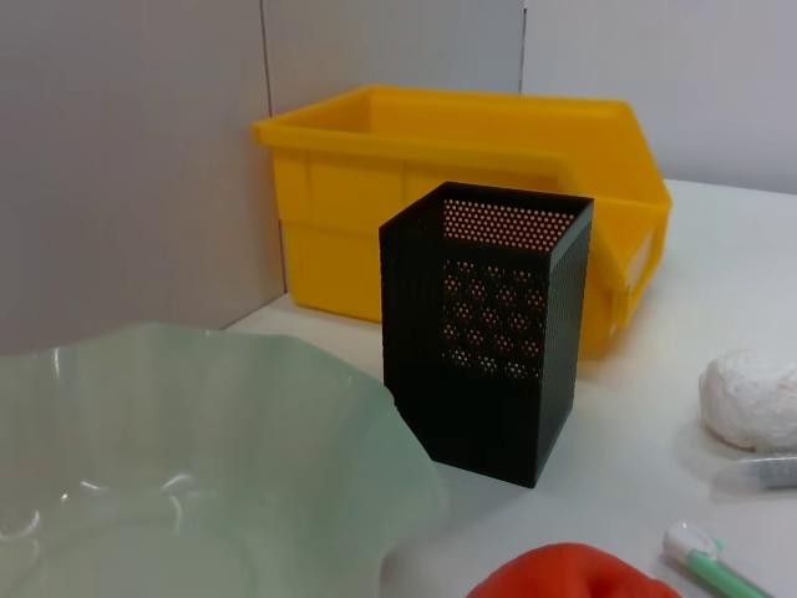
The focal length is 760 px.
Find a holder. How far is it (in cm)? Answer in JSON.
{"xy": [492, 332], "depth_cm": 30.1}
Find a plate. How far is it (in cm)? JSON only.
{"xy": [186, 436], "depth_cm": 33.1}
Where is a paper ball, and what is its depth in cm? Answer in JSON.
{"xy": [751, 398], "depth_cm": 32.6}
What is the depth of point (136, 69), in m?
0.367
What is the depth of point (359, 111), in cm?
51.5
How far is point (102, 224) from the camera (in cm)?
36.8
